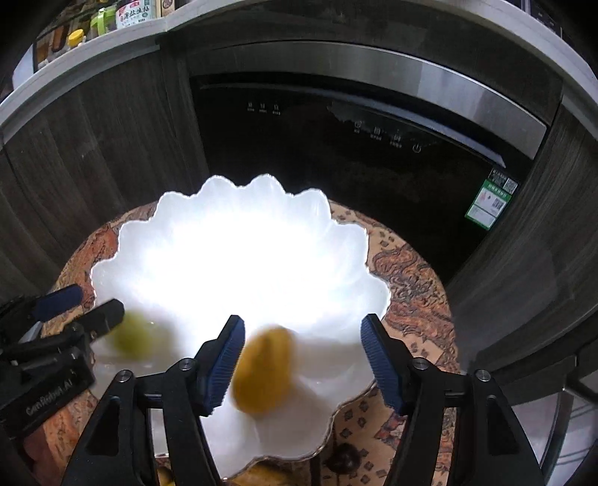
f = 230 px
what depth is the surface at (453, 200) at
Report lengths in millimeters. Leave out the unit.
253

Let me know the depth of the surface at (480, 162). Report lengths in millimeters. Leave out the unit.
195

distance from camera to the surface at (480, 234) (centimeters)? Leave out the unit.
25.6

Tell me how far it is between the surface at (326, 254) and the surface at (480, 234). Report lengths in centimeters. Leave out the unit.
23.7

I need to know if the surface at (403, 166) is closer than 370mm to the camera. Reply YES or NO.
YES

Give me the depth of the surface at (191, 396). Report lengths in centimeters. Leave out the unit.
5.9

